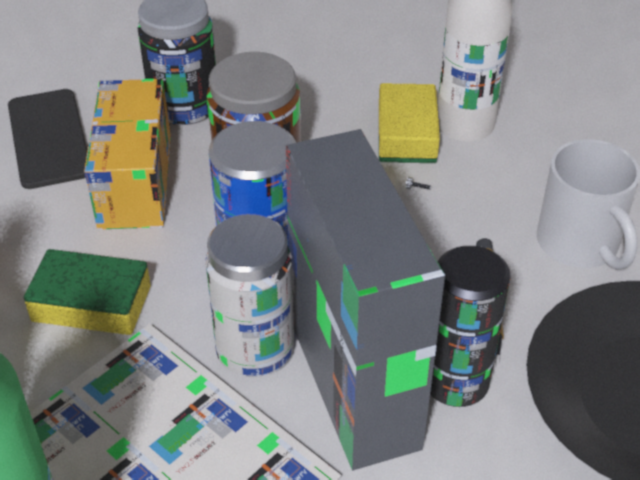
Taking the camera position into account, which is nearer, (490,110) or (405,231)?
(405,231)

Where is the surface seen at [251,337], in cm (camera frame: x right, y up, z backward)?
(-5.2, -7.4, -78.7)

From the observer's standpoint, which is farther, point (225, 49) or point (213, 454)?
point (225, 49)

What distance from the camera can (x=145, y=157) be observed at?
908mm

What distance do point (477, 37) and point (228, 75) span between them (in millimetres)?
231

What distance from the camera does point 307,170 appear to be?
2.327 feet

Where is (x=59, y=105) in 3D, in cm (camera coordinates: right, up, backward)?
(-26.8, 13.8, -106.4)

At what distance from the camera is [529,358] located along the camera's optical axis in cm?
81.2

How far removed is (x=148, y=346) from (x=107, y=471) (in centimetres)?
11.8

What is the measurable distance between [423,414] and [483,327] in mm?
77

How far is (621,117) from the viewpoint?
106.2 cm

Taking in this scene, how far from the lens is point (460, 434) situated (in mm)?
791

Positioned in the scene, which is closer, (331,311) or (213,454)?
(331,311)

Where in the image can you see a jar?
(251, 294)

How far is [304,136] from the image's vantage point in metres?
1.041

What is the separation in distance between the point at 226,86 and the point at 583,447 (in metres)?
0.427

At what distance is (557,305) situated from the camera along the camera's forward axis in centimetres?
85.1

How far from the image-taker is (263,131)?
0.874m

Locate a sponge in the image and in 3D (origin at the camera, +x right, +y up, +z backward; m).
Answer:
(408, 123), at (0.086, 0.113, -1.004)
